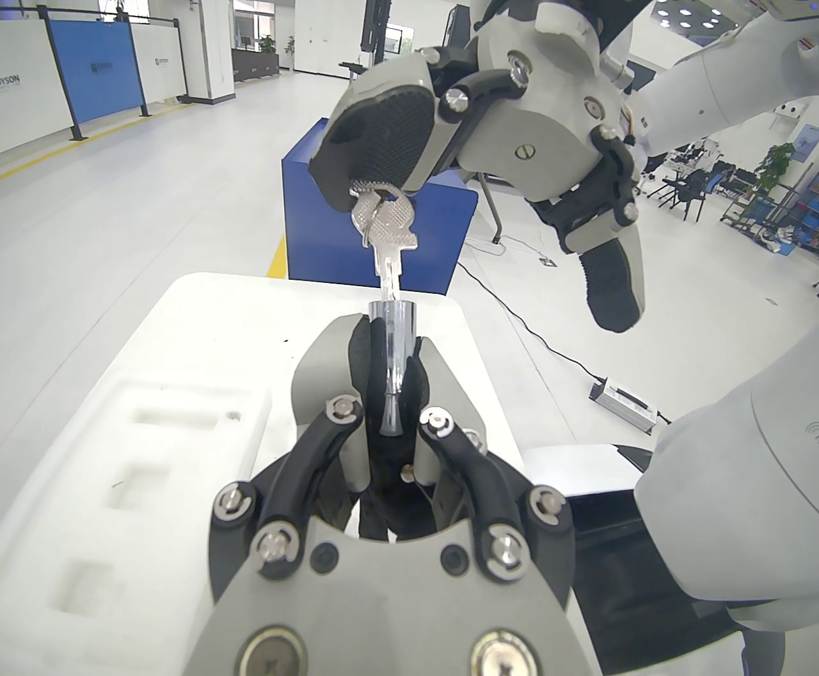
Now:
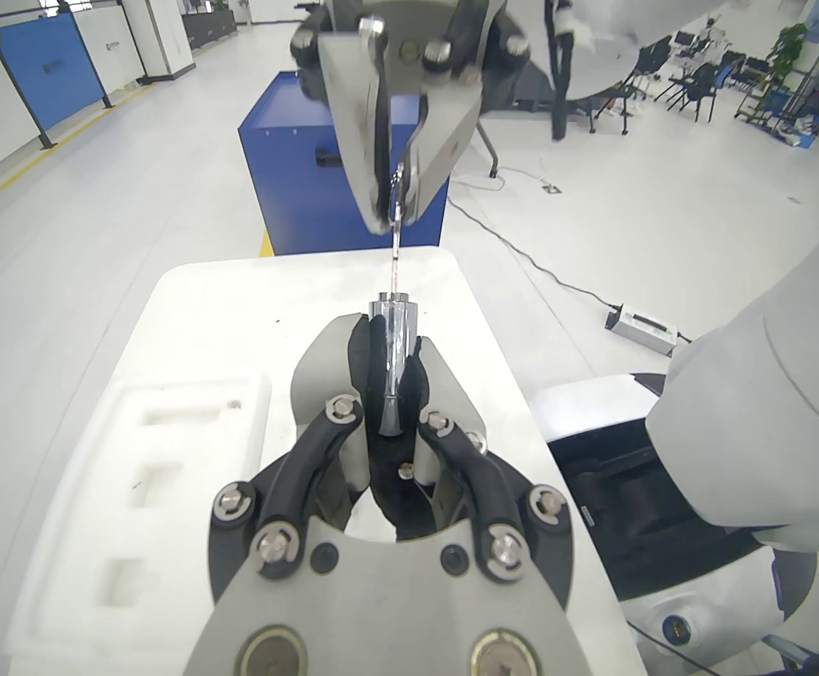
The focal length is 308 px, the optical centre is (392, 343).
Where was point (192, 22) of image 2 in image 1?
[239, 56]
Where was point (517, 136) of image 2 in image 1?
[521, 211]
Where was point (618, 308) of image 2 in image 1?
[602, 381]
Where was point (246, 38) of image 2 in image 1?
[285, 81]
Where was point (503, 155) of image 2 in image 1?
[507, 225]
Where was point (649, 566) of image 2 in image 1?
[623, 644]
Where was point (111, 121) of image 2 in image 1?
[144, 129]
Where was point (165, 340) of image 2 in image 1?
[169, 341]
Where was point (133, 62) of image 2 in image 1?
[177, 80]
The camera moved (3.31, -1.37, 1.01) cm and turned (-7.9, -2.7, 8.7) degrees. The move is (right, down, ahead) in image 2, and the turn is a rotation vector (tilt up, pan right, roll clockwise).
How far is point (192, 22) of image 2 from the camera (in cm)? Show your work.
Same point in image 1: (239, 56)
Lens distortion: too large to triangulate
Depth by eye ≈ 493.0 cm
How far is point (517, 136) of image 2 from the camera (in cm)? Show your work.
Same point in image 1: (521, 211)
Lens distortion: small
With the camera's turn undone = (521, 211) rotated by (7.9, 2.7, -8.7) degrees = (522, 132)
Parallax in x = 522 - 517 = 5 px, too small to triangulate
Depth by eye ≈ 294.6 cm
